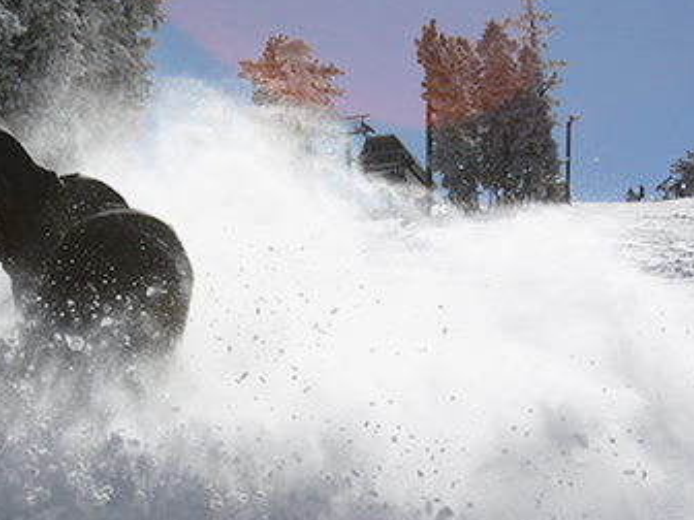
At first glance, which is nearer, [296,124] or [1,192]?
[1,192]

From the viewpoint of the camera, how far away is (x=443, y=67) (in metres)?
47.6

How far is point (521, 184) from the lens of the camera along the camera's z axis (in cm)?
4373

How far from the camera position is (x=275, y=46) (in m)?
47.8

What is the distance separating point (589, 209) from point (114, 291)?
1176 inches

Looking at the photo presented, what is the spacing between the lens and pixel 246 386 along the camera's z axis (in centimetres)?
324

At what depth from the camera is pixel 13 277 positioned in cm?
340

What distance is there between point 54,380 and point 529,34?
157ft

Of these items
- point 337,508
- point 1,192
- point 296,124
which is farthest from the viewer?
point 296,124

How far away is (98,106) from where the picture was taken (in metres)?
19.6

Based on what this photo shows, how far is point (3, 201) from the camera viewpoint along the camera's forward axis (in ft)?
11.1

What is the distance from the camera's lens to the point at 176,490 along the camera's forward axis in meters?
2.33

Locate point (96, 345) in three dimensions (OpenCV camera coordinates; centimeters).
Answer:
(-93, 32, 295)

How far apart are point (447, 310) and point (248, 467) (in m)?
3.06

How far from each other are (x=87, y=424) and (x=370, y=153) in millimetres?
30878

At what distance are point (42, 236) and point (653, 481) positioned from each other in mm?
2449

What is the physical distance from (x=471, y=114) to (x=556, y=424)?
43.9 meters

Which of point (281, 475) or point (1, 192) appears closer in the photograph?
point (281, 475)

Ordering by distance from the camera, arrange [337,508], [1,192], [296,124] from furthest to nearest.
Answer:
[296,124] → [1,192] → [337,508]

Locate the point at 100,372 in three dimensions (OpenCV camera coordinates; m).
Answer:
(-0.90, 0.41, 2.88)

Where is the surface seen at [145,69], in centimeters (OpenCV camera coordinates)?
(-552, -523, 2172)

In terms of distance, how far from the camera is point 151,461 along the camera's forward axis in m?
2.41

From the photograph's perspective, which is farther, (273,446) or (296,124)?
(296,124)
